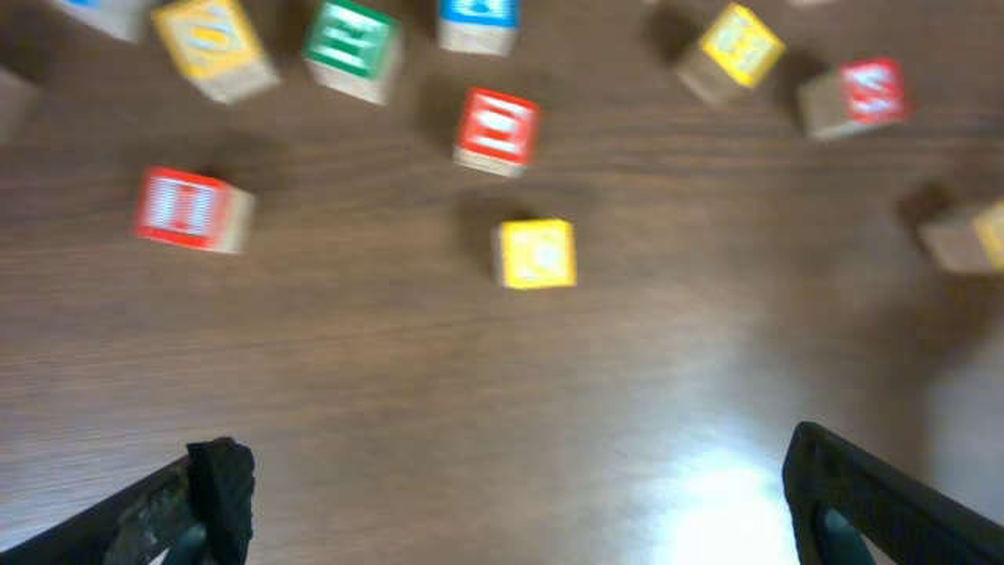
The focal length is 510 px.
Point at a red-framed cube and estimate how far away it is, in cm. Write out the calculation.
Pixel: (852, 101)
Edge pixels: (845, 66), (861, 132)
Apparent size = sqrt((861 - 845)**2 + (132 - 66)**2) = 68 px
Physical size ~ 3.5 cm
Distance = focal length * physical size / apparent size = 510 * 3.5 / 68 = 26.2 cm
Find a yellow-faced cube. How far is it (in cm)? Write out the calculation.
Pixel: (535, 242)
Edge pixels: (497, 257), (573, 251)
Apparent size = sqrt((573 - 497)**2 + (257 - 251)**2) = 76 px
Physical size ~ 3.6 cm
Distance = focal length * physical size / apparent size = 510 * 3.6 / 76 = 24.2 cm
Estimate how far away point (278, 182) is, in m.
0.248
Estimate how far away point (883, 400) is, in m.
0.301
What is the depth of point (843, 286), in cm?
29.6
